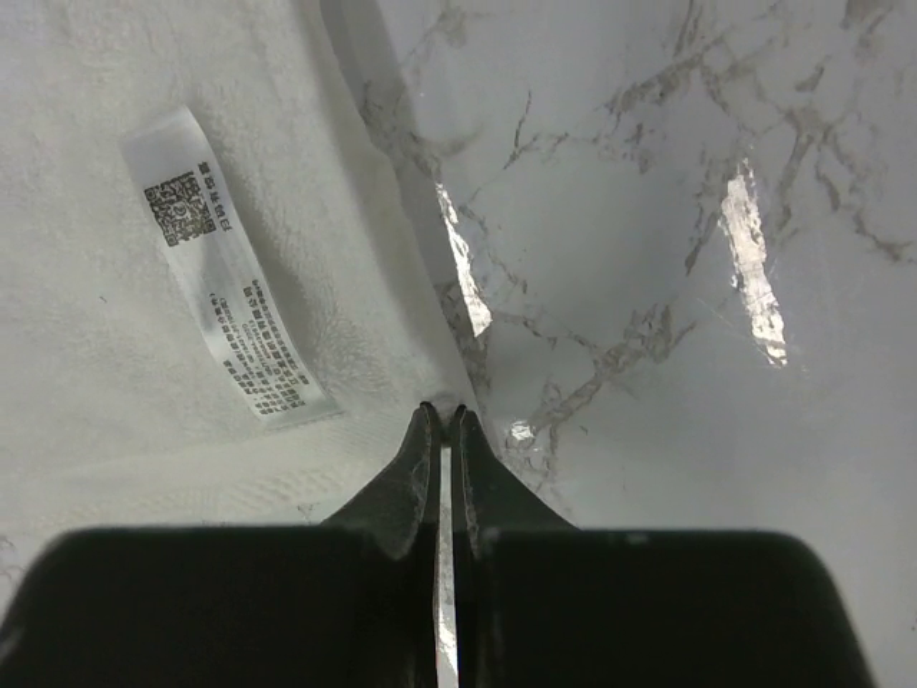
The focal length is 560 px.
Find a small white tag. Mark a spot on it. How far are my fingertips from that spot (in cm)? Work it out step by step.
Where the fingertips would meet: at (448, 423), depth ≈ 14.9 cm
Small white tag: at (169, 156), depth ≈ 14.5 cm
Ahead = object depth - fingertip depth = 14.5 - 14.9 = -0.4 cm
Right of the fingertips ≈ -7.3 cm
Down from the fingertips ≈ -7.0 cm
Distance = √(ahead² + right² + down²) = √((-0.4)² + (-7.3)² + (-7.0)²) = 10.1 cm
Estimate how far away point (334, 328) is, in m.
0.15
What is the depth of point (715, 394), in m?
0.13
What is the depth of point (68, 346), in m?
0.18
